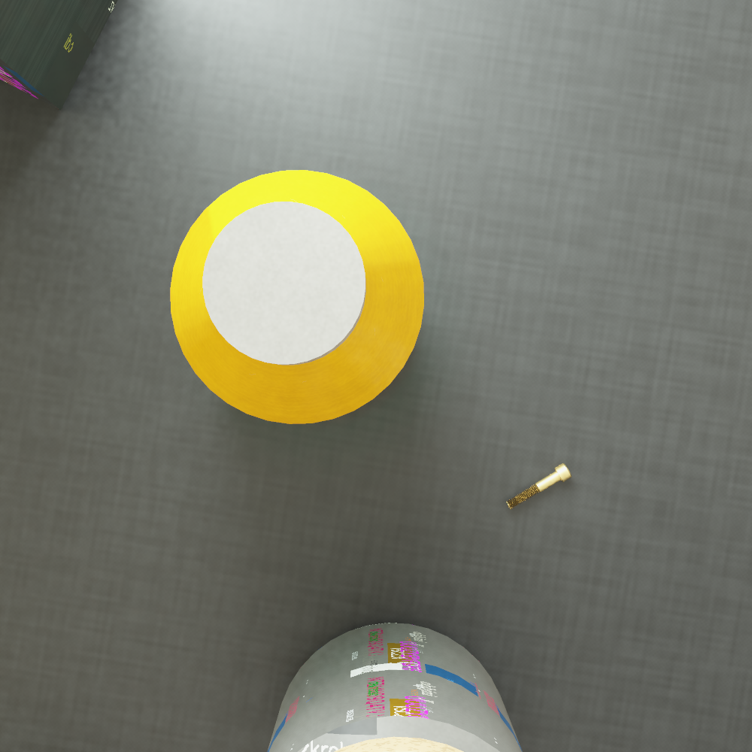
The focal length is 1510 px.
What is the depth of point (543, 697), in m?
0.428
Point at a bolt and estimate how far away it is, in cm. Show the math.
Pixel: (541, 485)
Edge pixels: (508, 505), (568, 469)
Size in pixels = √((568 − 508)² + (505 − 469)²) = 70 px
Real size ≈ 1.9 cm
Distance = focal length × real size / size in pixels = 1510 × 1.9 / 70 = 41.0 cm
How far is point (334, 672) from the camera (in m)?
0.369
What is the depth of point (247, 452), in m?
0.428
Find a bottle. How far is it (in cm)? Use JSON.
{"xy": [297, 296], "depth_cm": 27.8}
